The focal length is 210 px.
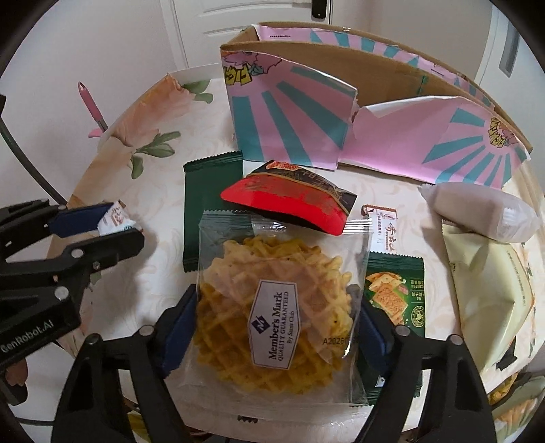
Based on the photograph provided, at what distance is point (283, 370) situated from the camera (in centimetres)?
8.2

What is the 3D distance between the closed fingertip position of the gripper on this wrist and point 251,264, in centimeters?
3.4

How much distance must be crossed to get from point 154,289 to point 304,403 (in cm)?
12.1

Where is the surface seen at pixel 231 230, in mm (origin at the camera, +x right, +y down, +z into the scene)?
(-26, -2, 128)

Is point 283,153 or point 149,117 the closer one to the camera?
point 283,153

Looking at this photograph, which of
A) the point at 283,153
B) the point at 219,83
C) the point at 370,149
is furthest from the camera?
the point at 219,83

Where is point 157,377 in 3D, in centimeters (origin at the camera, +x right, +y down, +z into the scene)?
(-3.7, 4.7, 4.8)

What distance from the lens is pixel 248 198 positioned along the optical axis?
0.12 meters

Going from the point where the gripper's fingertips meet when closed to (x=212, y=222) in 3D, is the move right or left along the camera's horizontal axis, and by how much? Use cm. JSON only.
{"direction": "left", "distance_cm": 4.1}

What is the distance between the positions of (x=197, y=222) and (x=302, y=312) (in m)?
0.10

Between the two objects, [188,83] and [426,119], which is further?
[188,83]

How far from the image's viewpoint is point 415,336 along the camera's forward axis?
0.206 feet

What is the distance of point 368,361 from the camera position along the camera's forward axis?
7.4cm

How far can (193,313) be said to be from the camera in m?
0.09

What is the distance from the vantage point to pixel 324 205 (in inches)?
4.51

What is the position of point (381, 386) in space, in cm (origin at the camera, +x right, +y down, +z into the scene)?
(6.2, 8.8, 8.4)

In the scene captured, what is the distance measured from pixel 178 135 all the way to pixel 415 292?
0.875ft

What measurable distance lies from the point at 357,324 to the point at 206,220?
0.11 metres

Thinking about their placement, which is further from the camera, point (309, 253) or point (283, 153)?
point (283, 153)

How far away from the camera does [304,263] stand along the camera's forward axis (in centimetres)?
10.3

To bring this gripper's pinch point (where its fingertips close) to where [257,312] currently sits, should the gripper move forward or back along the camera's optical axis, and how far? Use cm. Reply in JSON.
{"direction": "back", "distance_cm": 3.9}

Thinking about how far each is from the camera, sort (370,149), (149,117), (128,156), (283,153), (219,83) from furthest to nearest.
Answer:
(219,83), (149,117), (128,156), (283,153), (370,149)

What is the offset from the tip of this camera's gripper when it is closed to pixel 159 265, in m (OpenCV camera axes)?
(-0.082, -0.013, 0.003)

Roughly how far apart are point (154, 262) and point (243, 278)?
0.257 ft

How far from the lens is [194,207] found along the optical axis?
0.481 ft

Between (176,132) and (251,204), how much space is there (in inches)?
6.70

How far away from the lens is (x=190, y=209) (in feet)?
0.48
